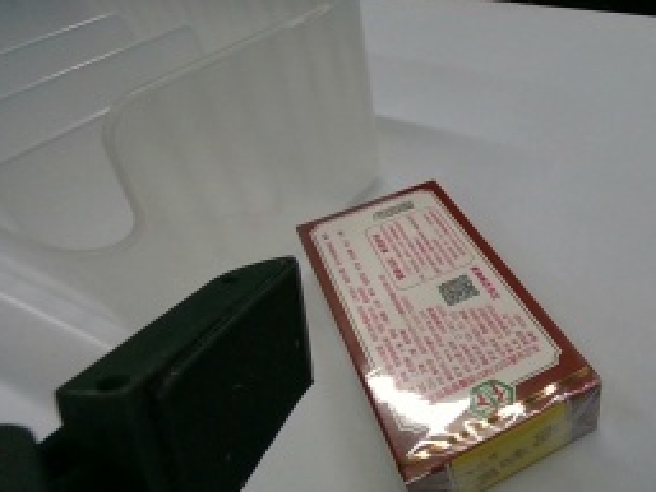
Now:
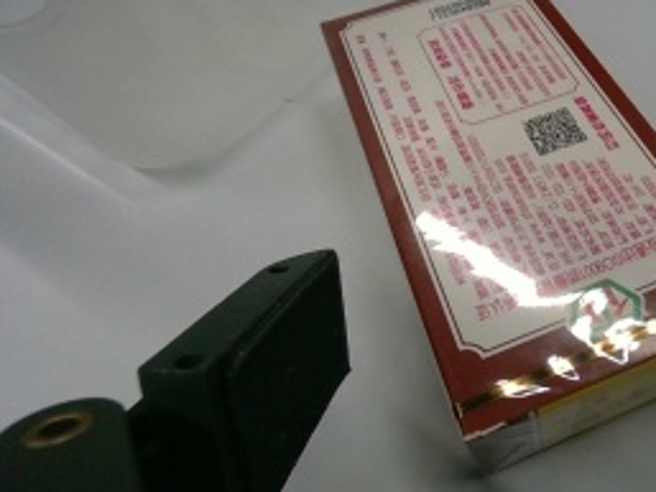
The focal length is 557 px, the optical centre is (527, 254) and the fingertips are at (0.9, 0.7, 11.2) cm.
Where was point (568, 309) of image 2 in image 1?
[467, 400]
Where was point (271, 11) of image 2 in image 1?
[260, 220]
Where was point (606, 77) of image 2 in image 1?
[491, 252]
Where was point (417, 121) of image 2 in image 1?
[367, 289]
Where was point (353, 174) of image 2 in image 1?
[321, 328]
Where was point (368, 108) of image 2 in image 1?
[333, 283]
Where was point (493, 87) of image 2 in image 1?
[417, 264]
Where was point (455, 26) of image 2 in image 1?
[390, 224]
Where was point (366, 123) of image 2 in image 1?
[331, 293]
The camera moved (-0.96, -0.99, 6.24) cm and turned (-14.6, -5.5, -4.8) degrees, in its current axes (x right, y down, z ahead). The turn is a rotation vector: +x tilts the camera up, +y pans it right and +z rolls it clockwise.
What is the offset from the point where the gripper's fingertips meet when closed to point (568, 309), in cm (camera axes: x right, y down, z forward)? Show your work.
In image 1: (467, 400)
Lens distortion: small
Corrected for the turn = (467, 400) rotated by (14.6, 5.5, 4.8) degrees = (516, 251)
Parallax in y = 251 - 309 = -58 px
Pixels from centre = 251 - 254 = -3 px
Depth = (focal length * move down - pixels from centre * move ahead) / parallax = (557 * (-0.99) - (-3) * 6.24) / (-58) = (-551.43 - (-18.72)) / (-58) = -532.71 / (-58) = 9.2 cm
Right of the camera = (x - centre x) * depth / focal length = (568 - 527) * 9.2 / 557 = 0.7 cm
Down from the camera = (y - centre y) * depth / focal length = (309 - 254) * 9.2 / 557 = 0.9 cm
From the fingertips = (right, down, depth) - fingertips = (0.7, 0.9, 9.2) - (0.9, 0.7, 11.2) = (-0.2, 0.2, -2.0) cm
Between the fingers? yes
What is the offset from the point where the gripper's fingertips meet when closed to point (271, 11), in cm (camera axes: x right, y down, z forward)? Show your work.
In image 1: (260, 220)
Lens distortion: small
Corrected for the turn = (260, 220) rotated by (14.6, 5.5, 4.8) degrees = (321, 56)
Parallax in x = 321 - 271 = 50 px
Pixels from centre = 321 - 527 = -206 px
Depth = (focal length * move right - pixels from centre * move ahead) / parallax = (557 * (-0.96) - (-206) * 6.24) / 50 = (-534.72 - (-1285.44)) / 50 = 750.72 / 50 = 15.0 cm
Right of the camera = (x - centre x) * depth / focal length = (271 - 527) * 15.0 / 557 = -6.9 cm
Down from the camera = (y - centre y) * depth / focal length = (11 - 254) * 15.0 / 557 = -6.5 cm
From the fingertips = (right, down, depth) - fingertips = (-6.9, -6.5, 15.0) - (0.9, 0.7, 11.2) = (-7.8, -7.2, 3.8) cm
Between the fingers? no
